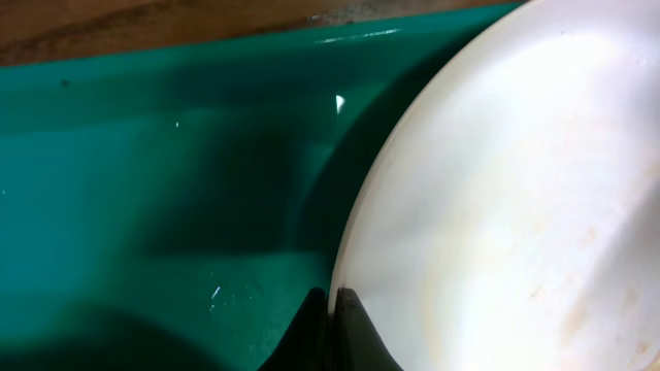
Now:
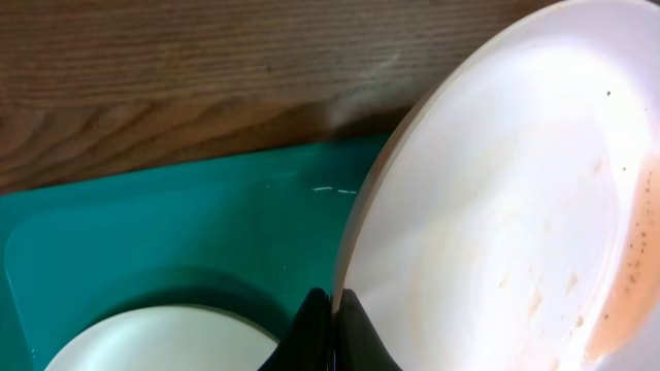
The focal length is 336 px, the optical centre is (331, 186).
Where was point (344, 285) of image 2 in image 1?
on the gripper
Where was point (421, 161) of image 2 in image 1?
moved
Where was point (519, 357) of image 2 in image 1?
out of view
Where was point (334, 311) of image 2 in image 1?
on the gripper
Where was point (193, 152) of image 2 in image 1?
[15, 59]
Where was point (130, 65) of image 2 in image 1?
out of view
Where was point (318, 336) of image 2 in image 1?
on the gripper
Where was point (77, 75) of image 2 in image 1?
out of view
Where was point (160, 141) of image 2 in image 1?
out of view
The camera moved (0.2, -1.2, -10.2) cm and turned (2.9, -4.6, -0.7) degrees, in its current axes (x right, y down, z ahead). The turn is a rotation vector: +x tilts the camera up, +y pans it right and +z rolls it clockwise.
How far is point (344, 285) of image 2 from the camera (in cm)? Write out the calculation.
Same point in image 1: it moves with the camera, so can't triangulate
Depth ~ 9.7 cm
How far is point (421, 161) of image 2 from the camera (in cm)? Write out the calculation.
Same point in image 1: it moved, so can't triangulate
Depth ~ 9.9 cm
